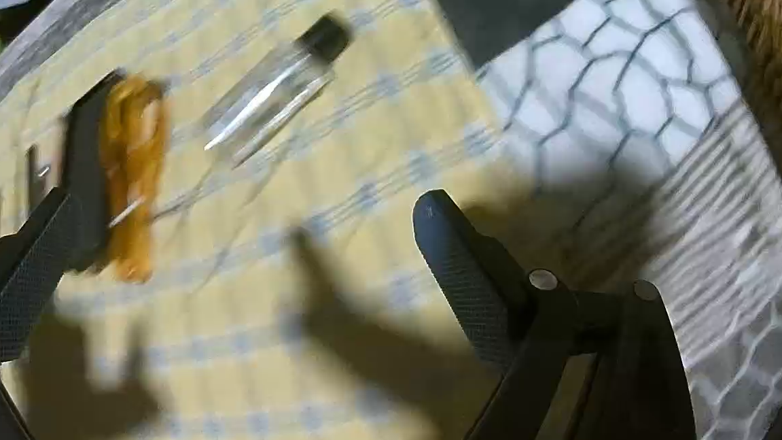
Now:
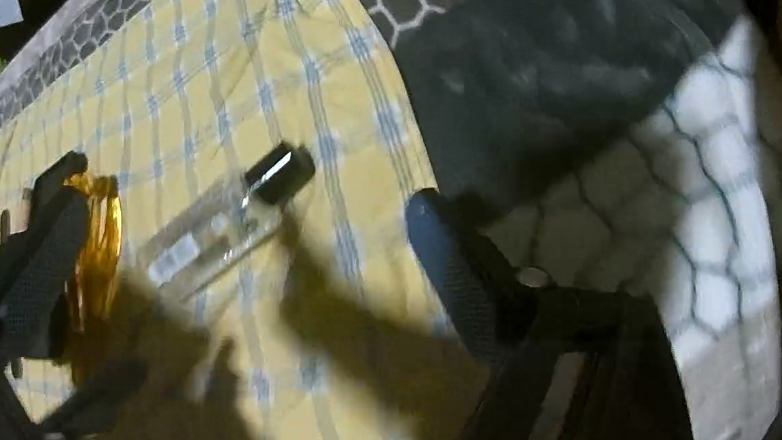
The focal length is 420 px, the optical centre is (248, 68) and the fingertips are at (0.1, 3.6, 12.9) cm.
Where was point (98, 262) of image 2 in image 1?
[146, 154]
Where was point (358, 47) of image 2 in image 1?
out of view
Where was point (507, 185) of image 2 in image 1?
[502, 27]
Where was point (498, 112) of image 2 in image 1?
out of view
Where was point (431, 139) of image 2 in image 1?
[444, 3]
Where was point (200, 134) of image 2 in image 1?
[246, 32]
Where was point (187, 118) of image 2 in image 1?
[232, 23]
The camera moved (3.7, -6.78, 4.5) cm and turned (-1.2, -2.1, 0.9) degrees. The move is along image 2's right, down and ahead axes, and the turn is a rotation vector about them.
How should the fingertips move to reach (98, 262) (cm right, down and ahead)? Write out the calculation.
In image 1: (146, 154)
Lens distortion: too large to triangulate
Estimated depth: about 22.8 cm
Right of the camera: about -9.2 cm
Down from the camera: about 12.0 cm
Offset = (right, down, depth) - fingertips = (-9.2, 12.0, 22.8) - (0.1, 3.6, 12.9) = (-9.3, 8.4, 9.9) cm
Between the fingers? no
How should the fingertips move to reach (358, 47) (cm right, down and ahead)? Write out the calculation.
In image 1: out of view, so can't triangulate
Estimated depth: about 19.4 cm
Right of the camera = (x - centre x) * depth / focal length = (358 - 248) * 19.4 / 420 = 5.1 cm
Down from the camera = (y - centre y) * depth / focal length = (47 - 68) * 19.4 / 420 = -1.0 cm
Offset = (right, down, depth) - fingertips = (5.1, -1.0, 19.4) - (0.1, 3.6, 12.9) = (5.0, -4.6, 6.5) cm
Between the fingers? no
